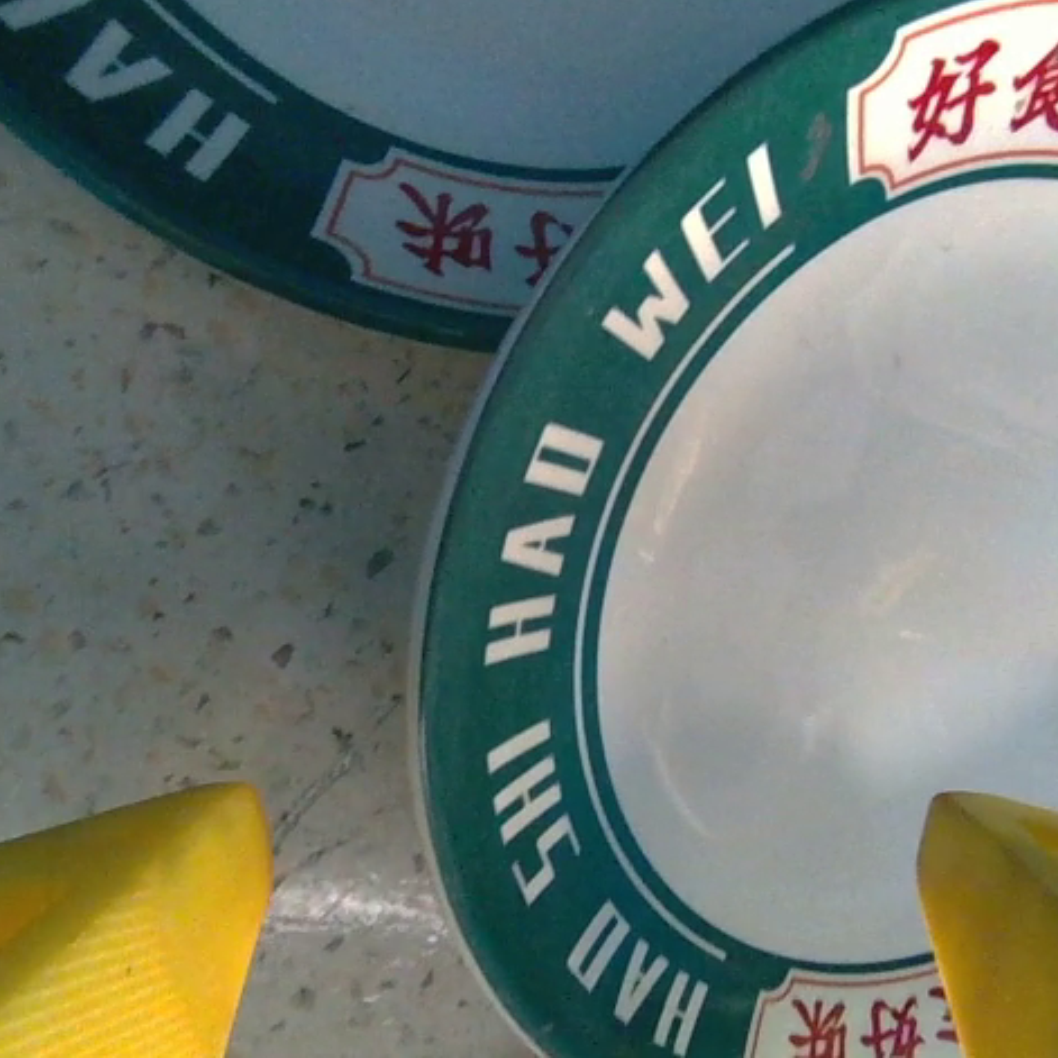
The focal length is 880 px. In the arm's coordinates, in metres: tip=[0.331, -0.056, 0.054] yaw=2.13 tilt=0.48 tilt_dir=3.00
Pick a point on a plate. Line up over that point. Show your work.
Plate: pixel (872, 495)
Going straight down, the gripper lands at: (542, 768)
Gap right in the image ≈ 0.056 m
Gap up in the image ≈ 0.032 m
Image right, in the arm's axes = (cos(yaw), sin(yaw)) = (cos(2.13), sin(2.13)) = (-0.531, 0.848)
Image up, in the arm's axes = (-sin(yaw), cos(yaw)) = (-0.848, -0.531)
Move = gap right · image right + gap up · image up = 0.056 · (-0.531, 0.848) + 0.032 · (-0.848, -0.531) = (-0.057, 0.030) m
New position = tip + move = (0.331, -0.056) + (-0.057, 0.030) = (0.274, -0.026) m
Length of the move = √((-0.057)² + 0.030²) = 0.064 m
Lined up before the move (within 0.02 m)? 0.064 ≥ 0.02, so no
